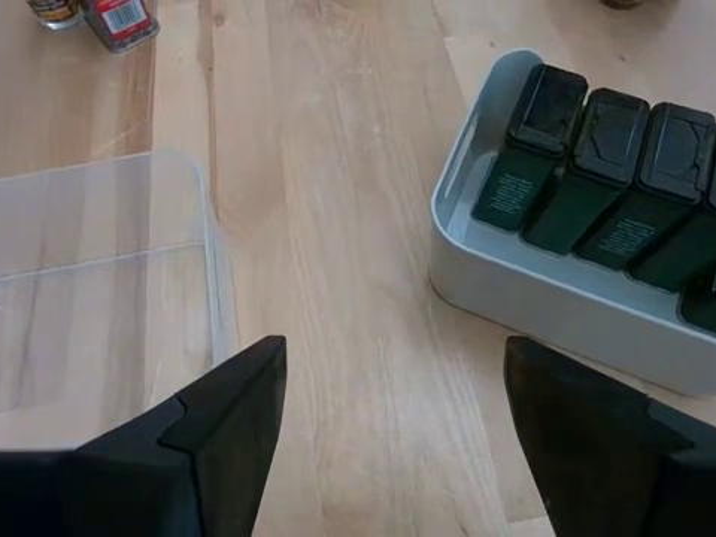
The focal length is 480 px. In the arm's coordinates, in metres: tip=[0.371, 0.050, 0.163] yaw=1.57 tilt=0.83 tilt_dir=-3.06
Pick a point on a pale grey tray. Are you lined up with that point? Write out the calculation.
Pale grey tray: pixel (586, 321)
Going straight down, the gripper lands at: (398, 446)
Gap right in the image ≈ 0.093 m
Gap up in the image ≈ 0.050 m
Image right, in the arm's axes = (cos(yaw), sin(yaw)) = (cos(1.57), sin(1.57)) = (0.001, 1.000)
Image up, in the arm's axes = (-sin(yaw), cos(yaw)) = (-1.000, 0.001)
Move = gap right × image right + gap up × image up = 0.093 × (0.001, 1.000) + 0.050 × (-1.000, 0.001) = (-0.050, 0.093) m
New position = tip + move = (0.371, 0.050) + (-0.050, 0.093) = (0.321, 0.143) m
Length of the move = √((-0.050)² + 0.093²) = 0.106 m
Lined up (within 0.02 m)? 0.106 ≥ 0.02, so no
